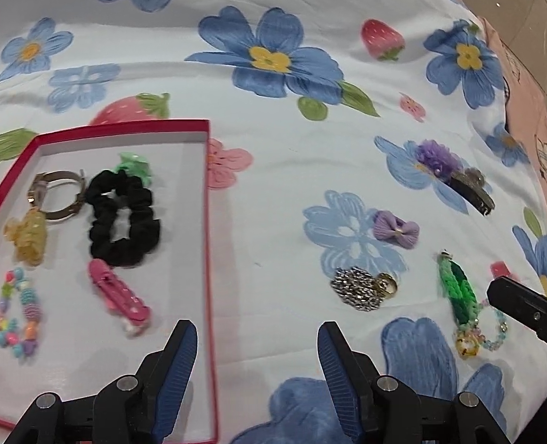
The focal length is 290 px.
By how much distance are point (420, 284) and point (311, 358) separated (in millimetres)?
139

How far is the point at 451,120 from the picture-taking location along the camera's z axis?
0.57 m

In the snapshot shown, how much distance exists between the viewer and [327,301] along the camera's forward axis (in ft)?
0.69

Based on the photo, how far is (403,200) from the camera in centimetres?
31.7

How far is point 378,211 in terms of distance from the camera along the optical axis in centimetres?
29.3

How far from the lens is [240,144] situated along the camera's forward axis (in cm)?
30.9

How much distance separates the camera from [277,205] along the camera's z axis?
0.26 meters

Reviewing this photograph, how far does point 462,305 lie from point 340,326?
0.430ft

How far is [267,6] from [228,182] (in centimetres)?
41.7

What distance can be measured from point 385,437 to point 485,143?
737 mm

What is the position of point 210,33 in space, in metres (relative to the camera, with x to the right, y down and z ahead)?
(-0.105, -0.342, 0.433)

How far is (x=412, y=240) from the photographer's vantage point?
26.8 cm

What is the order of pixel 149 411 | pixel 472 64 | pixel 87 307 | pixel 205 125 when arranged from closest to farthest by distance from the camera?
pixel 149 411 → pixel 87 307 → pixel 205 125 → pixel 472 64

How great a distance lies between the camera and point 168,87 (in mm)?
349

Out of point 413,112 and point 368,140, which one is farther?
point 413,112

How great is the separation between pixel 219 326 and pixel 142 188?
0.421 ft

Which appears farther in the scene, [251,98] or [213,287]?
[251,98]

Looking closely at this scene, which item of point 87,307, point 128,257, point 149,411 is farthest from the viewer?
point 128,257

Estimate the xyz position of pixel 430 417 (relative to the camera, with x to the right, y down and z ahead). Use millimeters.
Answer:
(47, 54, 60)

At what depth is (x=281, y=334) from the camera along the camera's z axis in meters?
0.18

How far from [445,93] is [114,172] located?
2.342ft

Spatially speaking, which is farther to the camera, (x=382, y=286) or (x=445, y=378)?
(x=382, y=286)

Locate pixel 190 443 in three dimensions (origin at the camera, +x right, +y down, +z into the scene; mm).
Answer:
(-38, 103, 103)
